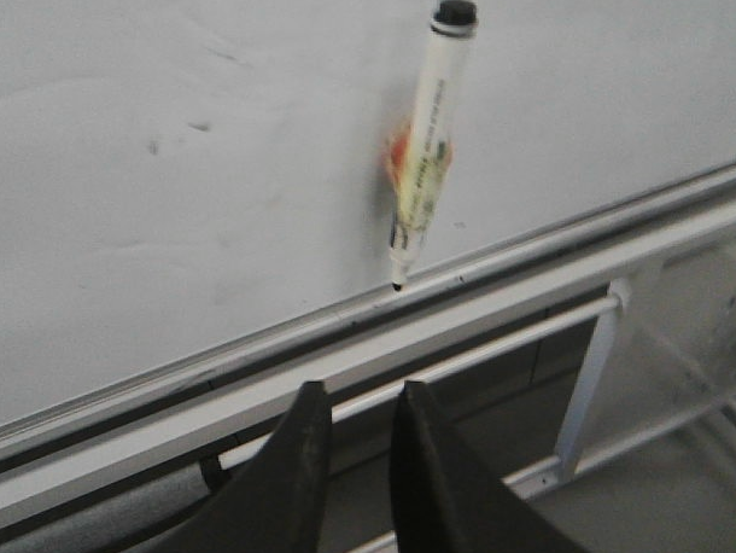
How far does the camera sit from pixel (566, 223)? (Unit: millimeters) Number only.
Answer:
343
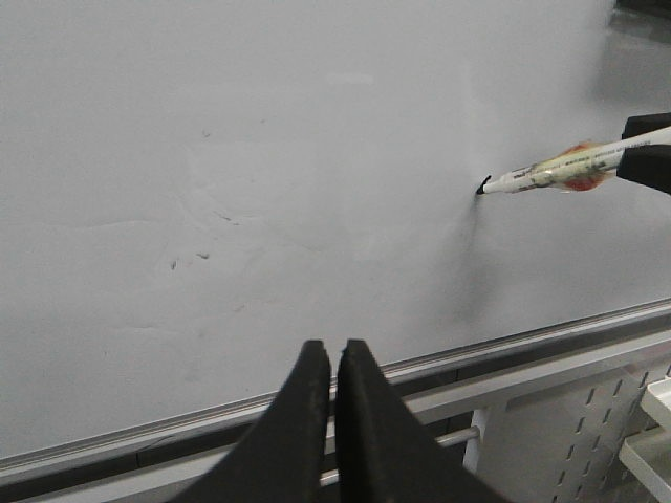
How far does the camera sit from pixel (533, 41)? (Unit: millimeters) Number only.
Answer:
333
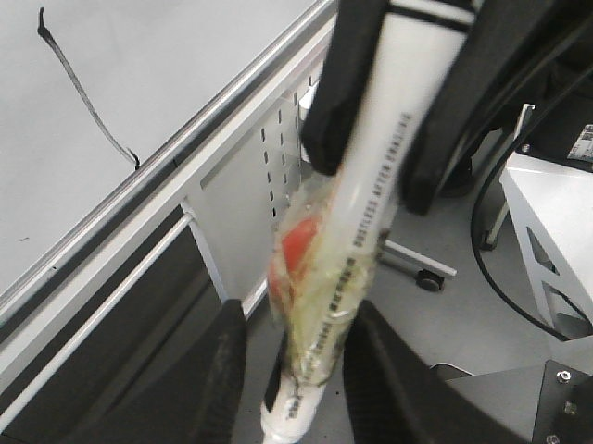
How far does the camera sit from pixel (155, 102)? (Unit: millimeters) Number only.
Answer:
388
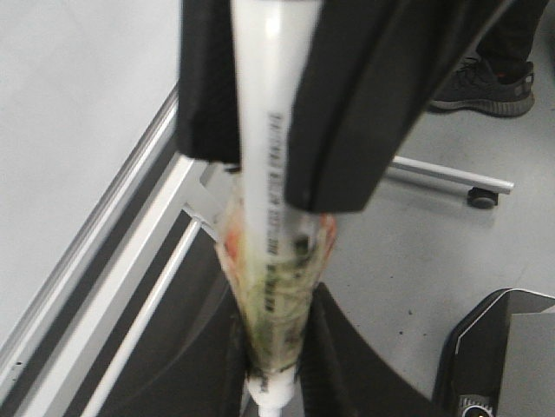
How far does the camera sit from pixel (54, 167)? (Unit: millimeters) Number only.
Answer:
233
